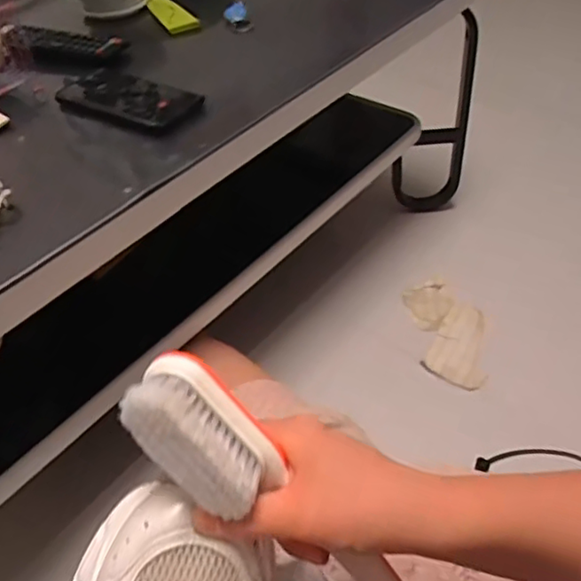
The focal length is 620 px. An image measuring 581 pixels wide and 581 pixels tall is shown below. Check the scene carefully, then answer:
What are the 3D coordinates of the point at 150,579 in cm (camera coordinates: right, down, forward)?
(-6.9, 14.2, 30.9)

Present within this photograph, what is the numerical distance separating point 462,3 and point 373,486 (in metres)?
0.858

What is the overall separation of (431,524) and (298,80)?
1259mm

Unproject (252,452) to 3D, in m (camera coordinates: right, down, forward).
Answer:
(-0.019, 0.080, 0.310)

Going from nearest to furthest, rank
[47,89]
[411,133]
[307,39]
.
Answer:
[47,89] → [411,133] → [307,39]

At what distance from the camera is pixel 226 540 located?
1.046 ft

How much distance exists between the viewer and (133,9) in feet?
2.849

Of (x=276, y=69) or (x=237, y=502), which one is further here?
(x=276, y=69)

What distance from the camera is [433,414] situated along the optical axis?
92.9 cm

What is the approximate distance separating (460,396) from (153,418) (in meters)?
0.728

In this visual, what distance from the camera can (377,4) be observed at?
1.166m

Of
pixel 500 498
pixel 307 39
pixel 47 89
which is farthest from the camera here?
pixel 307 39

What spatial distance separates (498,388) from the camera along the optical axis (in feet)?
3.065

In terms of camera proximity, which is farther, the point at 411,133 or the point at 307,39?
the point at 307,39

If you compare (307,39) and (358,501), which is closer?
(358,501)

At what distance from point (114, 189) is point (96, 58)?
167 mm

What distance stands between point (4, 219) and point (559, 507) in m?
0.500

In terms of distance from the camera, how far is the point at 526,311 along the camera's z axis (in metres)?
1.118

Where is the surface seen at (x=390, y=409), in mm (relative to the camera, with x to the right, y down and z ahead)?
(154, 181, 960)

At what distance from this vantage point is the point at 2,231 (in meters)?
0.565

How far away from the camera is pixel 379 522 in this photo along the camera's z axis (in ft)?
1.011

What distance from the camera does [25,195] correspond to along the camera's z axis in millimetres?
806

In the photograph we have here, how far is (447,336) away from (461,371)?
0.069m
